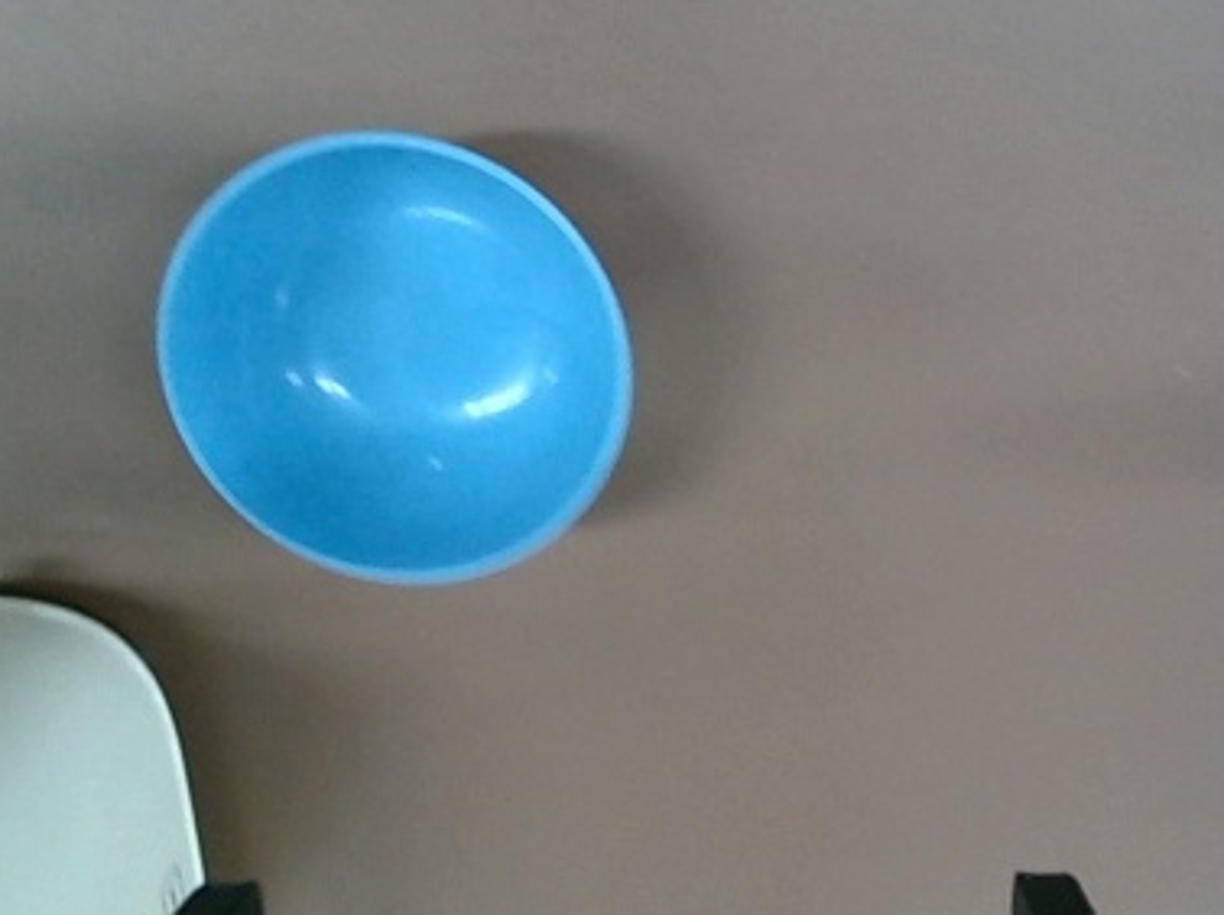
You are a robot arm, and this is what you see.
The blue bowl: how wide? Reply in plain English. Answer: In reality, the blue bowl is 5 in wide.
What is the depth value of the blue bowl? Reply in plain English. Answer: The camera sees the blue bowl at a depth of 16 in.
